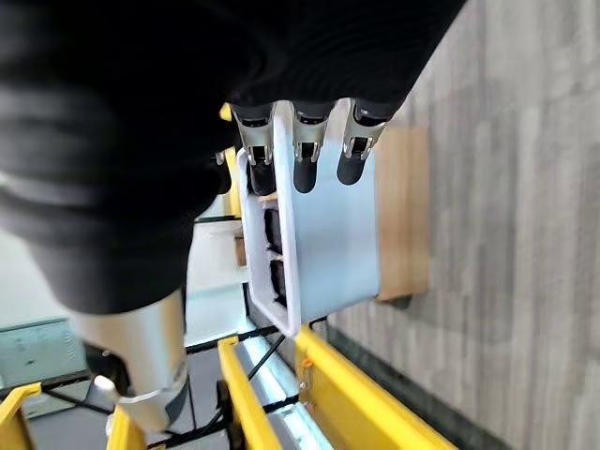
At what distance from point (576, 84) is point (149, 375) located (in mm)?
644

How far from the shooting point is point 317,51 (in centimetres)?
6.0

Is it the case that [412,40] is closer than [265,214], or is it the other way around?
[412,40]

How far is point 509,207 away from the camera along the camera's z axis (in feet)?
1.804

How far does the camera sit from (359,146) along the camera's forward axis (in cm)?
14.4

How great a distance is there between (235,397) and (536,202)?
2.946 ft

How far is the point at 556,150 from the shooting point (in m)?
0.471

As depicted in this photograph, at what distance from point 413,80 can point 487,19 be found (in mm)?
658

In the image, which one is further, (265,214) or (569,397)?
(265,214)

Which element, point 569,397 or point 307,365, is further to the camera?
point 307,365

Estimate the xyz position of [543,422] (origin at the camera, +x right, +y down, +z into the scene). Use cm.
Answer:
(48.5, 34.5, 55.1)

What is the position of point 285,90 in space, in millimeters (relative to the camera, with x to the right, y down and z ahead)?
(0, -36, 71)

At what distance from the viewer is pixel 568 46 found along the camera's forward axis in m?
0.431

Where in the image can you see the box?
(328, 254)

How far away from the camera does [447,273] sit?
2.266 ft

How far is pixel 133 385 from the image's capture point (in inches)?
2.85

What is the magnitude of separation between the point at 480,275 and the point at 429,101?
1.288 ft

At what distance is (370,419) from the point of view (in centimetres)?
80.6
